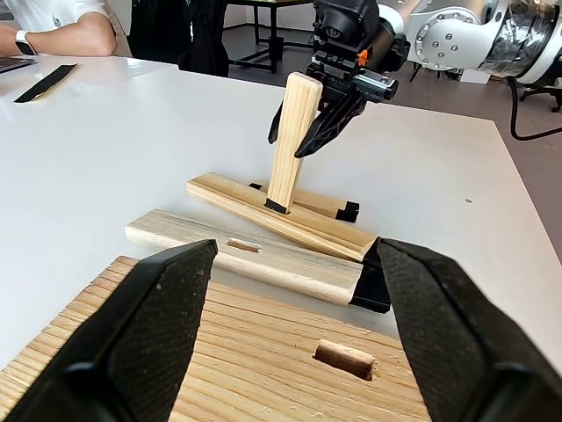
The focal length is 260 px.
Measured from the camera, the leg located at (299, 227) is 0.255 m away.
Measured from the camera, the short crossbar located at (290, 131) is 0.229 m away.
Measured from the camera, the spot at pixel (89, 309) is 0.176 m away.
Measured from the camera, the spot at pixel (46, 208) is 0.281 m away.
